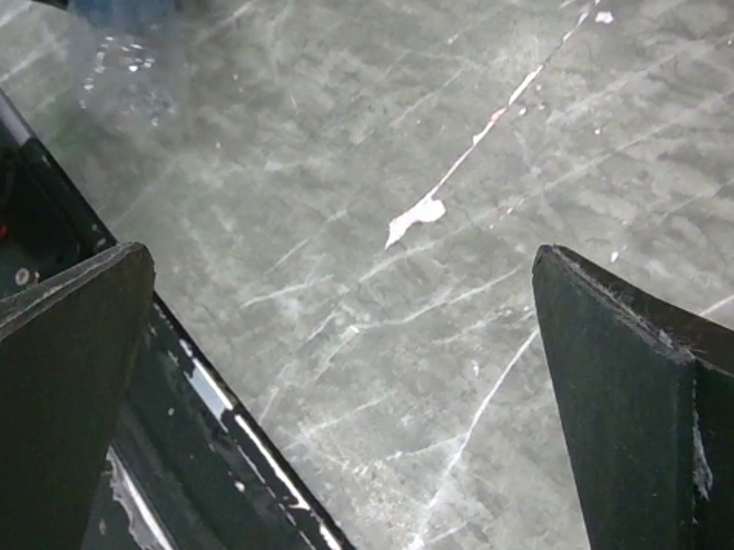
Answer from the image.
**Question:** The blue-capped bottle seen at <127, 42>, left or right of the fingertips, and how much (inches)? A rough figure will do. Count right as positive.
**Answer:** -5

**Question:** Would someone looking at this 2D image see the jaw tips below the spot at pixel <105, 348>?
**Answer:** no

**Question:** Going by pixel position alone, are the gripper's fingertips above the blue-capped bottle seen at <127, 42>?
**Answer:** no

